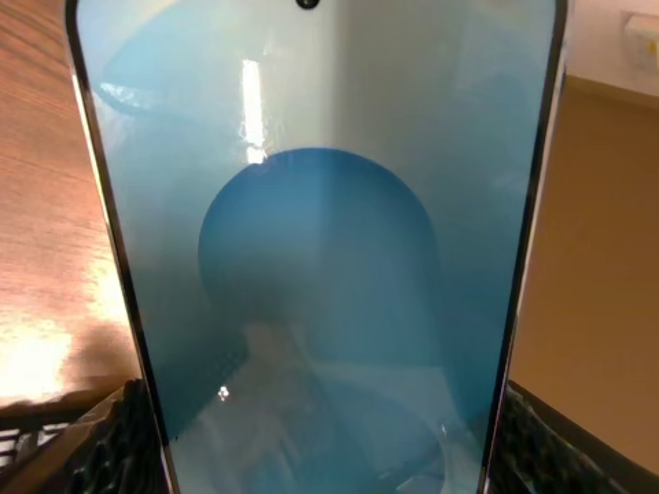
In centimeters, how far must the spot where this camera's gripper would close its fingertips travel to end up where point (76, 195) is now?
35.5

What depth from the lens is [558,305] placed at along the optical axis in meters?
0.773

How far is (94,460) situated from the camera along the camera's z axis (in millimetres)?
68

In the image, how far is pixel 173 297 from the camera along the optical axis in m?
0.081

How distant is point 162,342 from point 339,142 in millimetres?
50

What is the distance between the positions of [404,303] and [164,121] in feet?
0.169

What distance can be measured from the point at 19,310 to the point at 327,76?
426 mm

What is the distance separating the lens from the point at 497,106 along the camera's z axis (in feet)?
0.224

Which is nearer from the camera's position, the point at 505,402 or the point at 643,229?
the point at 505,402

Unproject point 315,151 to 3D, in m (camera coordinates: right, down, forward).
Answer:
(-0.002, -0.015, 0.072)

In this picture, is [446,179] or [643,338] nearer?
[446,179]

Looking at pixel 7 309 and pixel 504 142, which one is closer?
pixel 504 142

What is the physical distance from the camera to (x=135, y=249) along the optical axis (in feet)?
0.258

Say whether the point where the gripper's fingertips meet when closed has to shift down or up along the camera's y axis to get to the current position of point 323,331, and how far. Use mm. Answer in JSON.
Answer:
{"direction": "up", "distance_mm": 18}

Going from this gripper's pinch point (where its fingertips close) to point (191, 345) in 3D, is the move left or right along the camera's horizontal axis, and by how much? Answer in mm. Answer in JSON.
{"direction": "left", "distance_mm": 25}

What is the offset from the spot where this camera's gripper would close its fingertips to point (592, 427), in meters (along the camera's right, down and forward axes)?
(0.418, 0.252, 0.606)

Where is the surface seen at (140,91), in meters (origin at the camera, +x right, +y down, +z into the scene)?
(-0.030, -0.025, 0.070)

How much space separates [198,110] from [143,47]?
0.47 inches

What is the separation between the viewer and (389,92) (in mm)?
69

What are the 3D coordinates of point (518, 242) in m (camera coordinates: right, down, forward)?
(0.032, -0.001, 0.076)

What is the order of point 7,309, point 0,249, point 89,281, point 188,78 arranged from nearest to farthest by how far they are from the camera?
point 188,78, point 0,249, point 7,309, point 89,281

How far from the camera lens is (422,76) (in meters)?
0.067

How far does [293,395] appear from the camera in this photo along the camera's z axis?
88 mm

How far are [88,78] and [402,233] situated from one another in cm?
5.6

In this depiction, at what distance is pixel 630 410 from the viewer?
0.676 metres

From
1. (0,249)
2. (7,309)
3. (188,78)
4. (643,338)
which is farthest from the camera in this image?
(643,338)

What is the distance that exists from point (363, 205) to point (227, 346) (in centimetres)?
3.7
